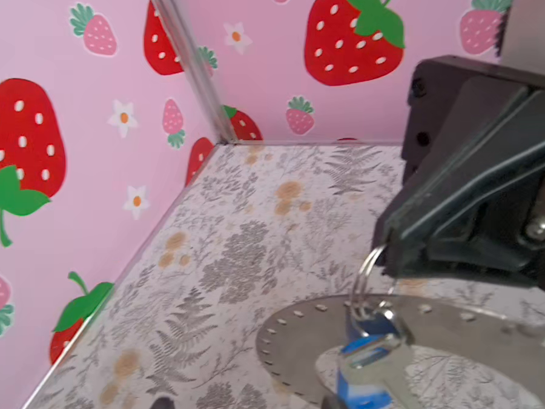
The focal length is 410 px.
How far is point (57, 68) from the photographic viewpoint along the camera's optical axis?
2.006 feet

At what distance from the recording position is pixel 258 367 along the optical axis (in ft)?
1.685

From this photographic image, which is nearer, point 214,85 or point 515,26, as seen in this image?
point 515,26

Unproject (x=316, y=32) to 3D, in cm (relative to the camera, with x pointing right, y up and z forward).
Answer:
(7.4, 28.1, 70.3)

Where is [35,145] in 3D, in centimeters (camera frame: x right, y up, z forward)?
(-36.1, 8.5, 59.4)

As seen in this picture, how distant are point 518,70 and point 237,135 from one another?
0.832 m

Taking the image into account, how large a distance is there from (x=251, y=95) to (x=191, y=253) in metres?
0.354

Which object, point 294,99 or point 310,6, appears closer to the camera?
point 310,6

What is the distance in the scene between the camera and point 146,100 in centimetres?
76.5

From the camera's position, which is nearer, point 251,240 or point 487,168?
point 487,168

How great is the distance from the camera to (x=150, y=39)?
2.508ft

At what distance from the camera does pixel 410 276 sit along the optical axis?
4.96 inches

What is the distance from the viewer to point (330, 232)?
0.629 m

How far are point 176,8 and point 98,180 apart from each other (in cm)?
35.2

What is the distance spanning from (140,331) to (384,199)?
417 mm

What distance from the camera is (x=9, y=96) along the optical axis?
556 millimetres

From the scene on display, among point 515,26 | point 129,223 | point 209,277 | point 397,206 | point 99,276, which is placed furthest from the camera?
point 129,223

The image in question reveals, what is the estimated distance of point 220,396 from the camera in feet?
1.652

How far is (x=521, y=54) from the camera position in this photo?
16.0 centimetres

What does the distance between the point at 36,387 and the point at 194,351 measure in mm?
276

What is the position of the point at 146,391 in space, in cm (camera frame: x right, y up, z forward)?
(-16.8, -23.0, 53.8)

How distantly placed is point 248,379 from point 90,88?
49.8 cm

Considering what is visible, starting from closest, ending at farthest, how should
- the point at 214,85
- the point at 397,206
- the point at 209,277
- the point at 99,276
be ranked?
the point at 397,206 < the point at 209,277 < the point at 99,276 < the point at 214,85
